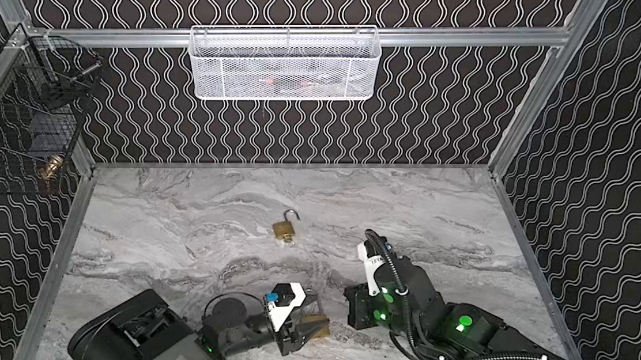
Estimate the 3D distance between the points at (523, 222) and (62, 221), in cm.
123.4
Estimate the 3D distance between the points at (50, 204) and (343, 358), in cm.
79.6
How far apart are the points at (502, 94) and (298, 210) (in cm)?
59.3
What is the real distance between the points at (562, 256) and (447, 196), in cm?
30.1
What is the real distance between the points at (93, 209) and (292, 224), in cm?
52.9
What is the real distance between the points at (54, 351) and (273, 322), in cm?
48.4
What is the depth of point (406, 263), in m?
0.60
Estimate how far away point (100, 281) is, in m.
1.00
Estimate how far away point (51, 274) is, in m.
1.07
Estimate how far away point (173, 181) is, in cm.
119.6
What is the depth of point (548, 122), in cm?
106.4
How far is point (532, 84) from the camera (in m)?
1.06
